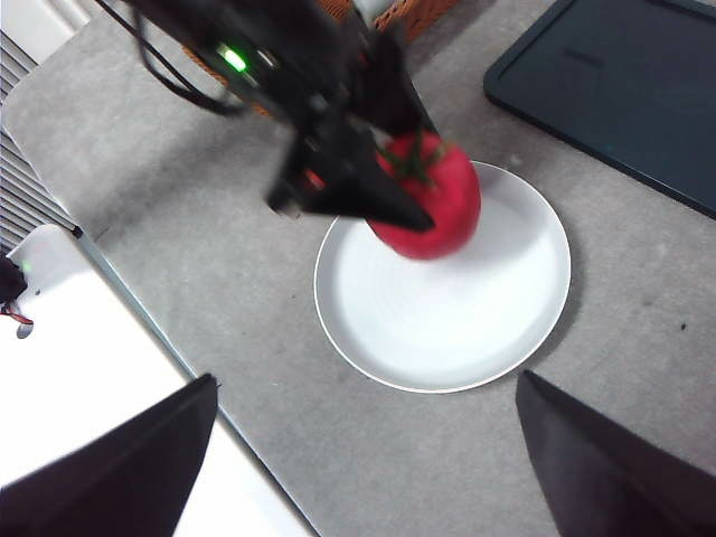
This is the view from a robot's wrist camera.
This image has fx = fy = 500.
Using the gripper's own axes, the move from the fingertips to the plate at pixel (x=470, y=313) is 73 mm right, 89 mm down and 218 mm forward.
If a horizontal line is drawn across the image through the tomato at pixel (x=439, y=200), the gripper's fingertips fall below it.
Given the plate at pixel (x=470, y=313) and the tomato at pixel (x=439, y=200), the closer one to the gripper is the tomato.
